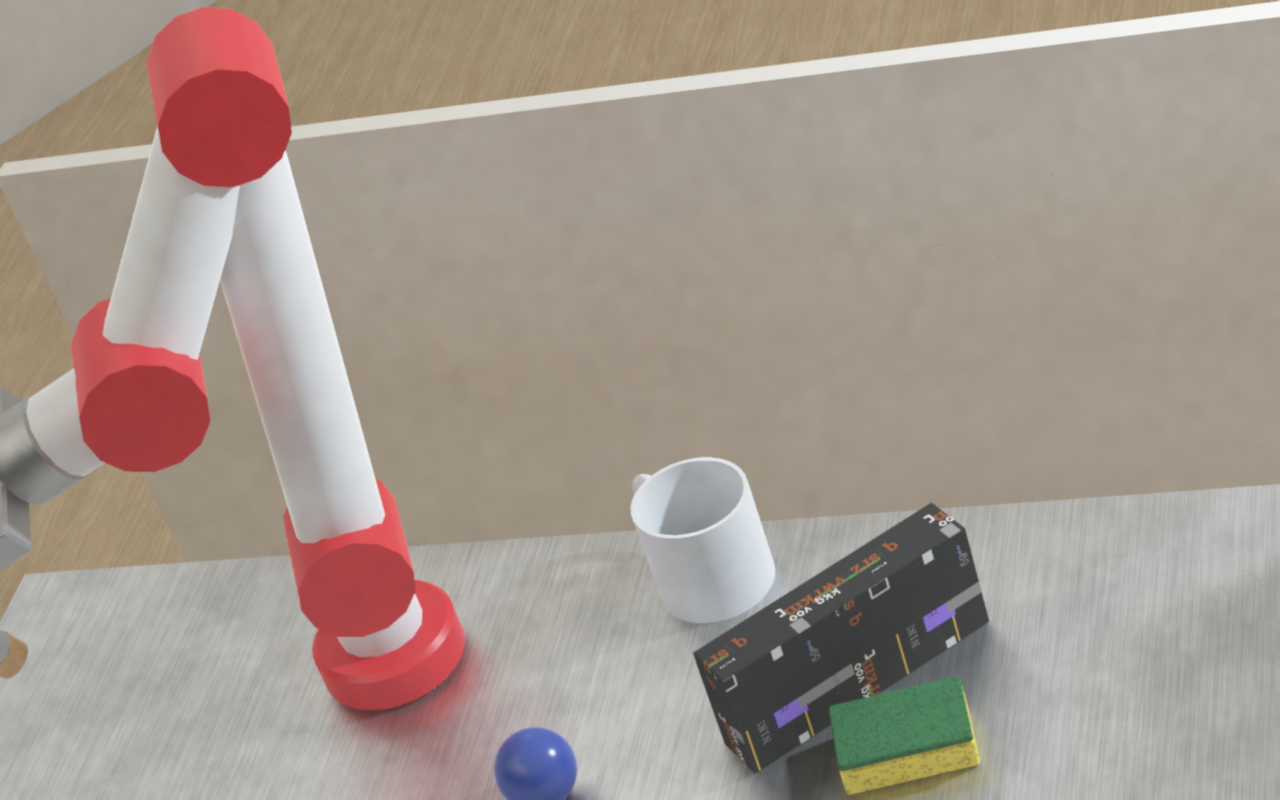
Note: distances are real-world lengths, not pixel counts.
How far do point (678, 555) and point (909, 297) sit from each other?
354 mm

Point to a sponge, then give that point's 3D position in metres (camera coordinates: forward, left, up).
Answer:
(903, 735), at (1.775, -0.172, -0.219)

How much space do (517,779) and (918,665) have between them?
28.5 centimetres

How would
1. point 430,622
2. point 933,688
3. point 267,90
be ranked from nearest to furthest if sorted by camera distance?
point 267,90 < point 933,688 < point 430,622

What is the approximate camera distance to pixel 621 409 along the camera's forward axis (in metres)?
2.287

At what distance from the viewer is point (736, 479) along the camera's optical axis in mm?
1960

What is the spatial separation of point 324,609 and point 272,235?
0.298 metres

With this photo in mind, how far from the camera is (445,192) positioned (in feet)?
7.138

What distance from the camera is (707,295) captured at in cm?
219.1

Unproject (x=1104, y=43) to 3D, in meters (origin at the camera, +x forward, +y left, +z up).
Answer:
(1.969, -0.336, 0.258)

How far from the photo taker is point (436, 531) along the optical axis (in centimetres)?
242.3

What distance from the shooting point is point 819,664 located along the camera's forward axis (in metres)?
1.812

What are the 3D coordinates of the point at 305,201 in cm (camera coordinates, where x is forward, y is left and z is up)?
(221.0, 27.1, 16.1)

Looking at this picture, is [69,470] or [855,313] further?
[855,313]

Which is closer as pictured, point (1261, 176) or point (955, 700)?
point (955, 700)

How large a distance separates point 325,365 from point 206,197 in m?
0.165

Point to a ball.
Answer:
(535, 766)

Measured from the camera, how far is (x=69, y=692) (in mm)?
2091

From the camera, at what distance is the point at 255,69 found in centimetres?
169.1
